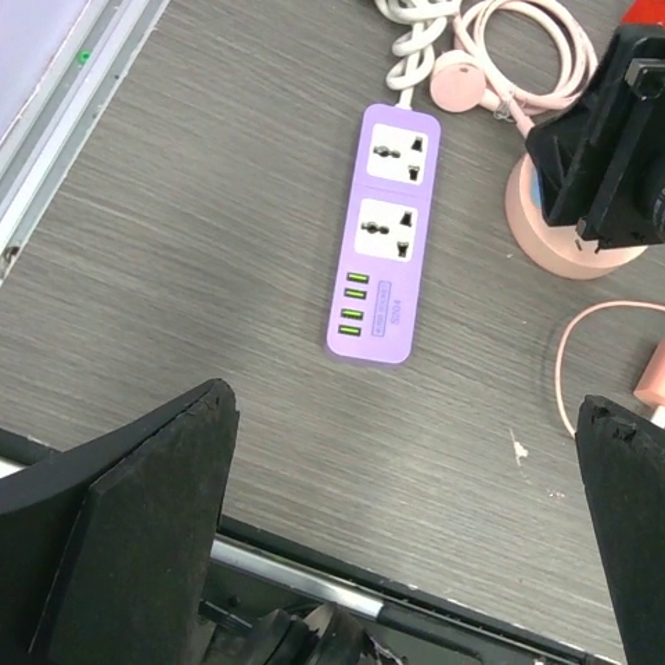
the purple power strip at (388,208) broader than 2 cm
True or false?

true

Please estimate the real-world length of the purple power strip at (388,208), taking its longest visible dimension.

~15.7 cm

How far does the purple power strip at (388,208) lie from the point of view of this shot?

~35.9 cm

